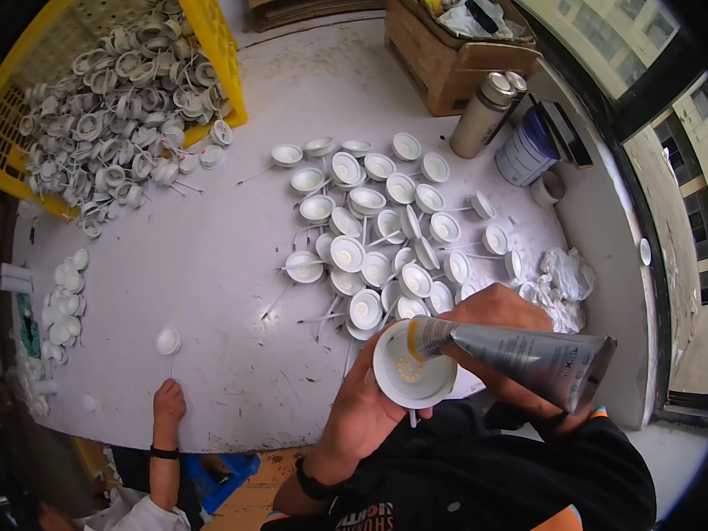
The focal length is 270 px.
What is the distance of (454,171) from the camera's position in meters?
0.602

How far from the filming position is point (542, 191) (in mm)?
554

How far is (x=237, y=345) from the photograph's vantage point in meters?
0.530

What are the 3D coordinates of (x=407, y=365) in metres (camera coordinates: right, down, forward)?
(0.046, 0.083, 0.213)

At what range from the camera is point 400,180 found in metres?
0.578

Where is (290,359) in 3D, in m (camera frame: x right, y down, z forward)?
(-0.128, 0.194, 0.524)

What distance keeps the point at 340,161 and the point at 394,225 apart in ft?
0.580

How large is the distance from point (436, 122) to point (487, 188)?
222 millimetres

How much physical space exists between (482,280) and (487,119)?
35.1 centimetres

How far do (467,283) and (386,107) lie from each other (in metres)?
0.491

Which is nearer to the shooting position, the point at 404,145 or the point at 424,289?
the point at 424,289

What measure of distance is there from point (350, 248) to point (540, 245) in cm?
49.6

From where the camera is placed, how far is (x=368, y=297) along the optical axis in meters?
0.495

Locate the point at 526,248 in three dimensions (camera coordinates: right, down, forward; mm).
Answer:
(430, -39, 576)

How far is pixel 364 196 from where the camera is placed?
21.03 inches

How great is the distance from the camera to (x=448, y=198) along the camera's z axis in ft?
1.911

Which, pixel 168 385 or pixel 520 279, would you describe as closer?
pixel 168 385

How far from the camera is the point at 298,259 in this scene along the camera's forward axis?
52.0cm

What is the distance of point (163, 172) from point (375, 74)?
647 mm

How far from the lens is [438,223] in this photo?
0.552m

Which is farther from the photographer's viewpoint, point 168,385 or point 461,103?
point 461,103
